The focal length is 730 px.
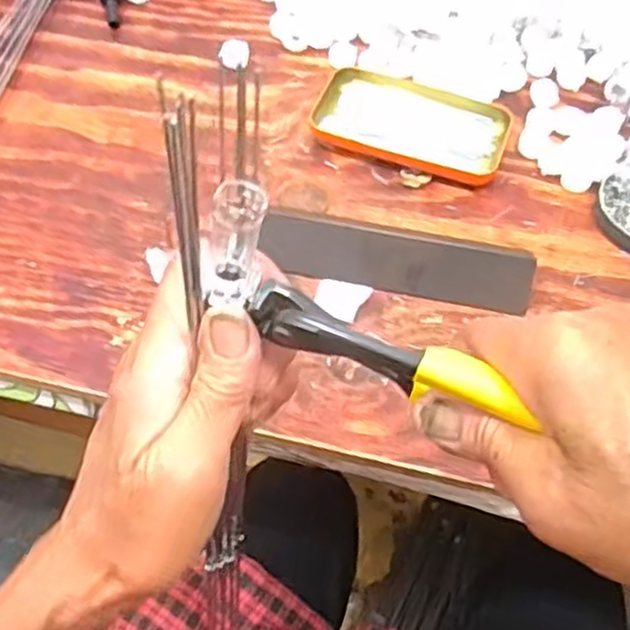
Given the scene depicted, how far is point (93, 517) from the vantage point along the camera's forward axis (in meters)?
0.249

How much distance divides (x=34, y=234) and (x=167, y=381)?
0.319 metres

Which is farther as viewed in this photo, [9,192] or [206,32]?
[206,32]

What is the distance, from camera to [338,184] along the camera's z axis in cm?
53.7

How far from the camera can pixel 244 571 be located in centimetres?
53.4

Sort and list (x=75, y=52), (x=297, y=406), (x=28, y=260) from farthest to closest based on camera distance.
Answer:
(x=75, y=52), (x=28, y=260), (x=297, y=406)

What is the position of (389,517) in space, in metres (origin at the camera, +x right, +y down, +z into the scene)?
(0.110, 0.300, 1.069)

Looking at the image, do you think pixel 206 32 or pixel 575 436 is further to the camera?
pixel 206 32

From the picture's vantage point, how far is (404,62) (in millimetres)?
592

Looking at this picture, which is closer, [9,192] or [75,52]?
[9,192]

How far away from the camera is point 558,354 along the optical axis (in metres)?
0.200

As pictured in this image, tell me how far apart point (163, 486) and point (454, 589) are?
35.59 inches

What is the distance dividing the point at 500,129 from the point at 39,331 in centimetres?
36.2

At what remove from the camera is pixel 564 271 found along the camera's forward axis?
49.2 cm

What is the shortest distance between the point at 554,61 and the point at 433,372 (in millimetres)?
458

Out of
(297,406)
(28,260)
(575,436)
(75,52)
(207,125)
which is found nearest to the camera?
(575,436)

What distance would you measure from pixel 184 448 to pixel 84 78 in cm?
45.7

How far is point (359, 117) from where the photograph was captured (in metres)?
0.564

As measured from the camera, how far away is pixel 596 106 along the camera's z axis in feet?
1.839

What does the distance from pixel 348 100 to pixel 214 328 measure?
37.1 cm

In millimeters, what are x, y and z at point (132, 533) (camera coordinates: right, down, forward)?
(-61, 73, 243)

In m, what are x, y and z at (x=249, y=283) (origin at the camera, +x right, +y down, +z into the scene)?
(-0.022, -0.011, 0.252)

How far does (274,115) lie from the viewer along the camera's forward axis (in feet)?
1.888
